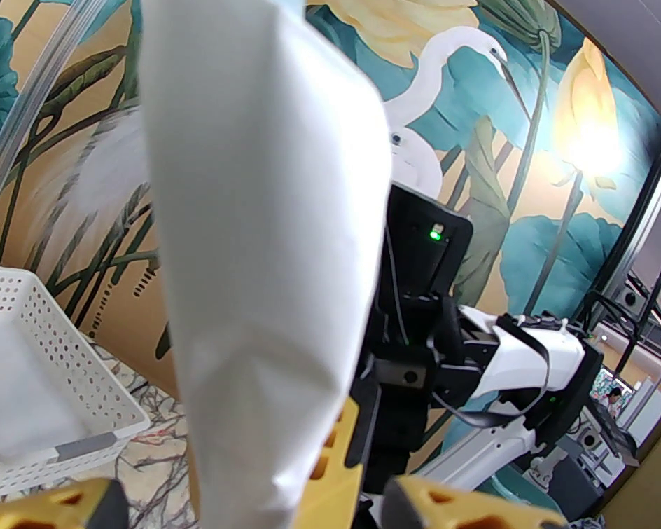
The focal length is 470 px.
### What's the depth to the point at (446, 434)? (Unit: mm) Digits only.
784

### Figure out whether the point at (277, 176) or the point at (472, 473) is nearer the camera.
point at (277, 176)

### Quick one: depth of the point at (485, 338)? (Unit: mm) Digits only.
319

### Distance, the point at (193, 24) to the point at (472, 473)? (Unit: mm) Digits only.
486

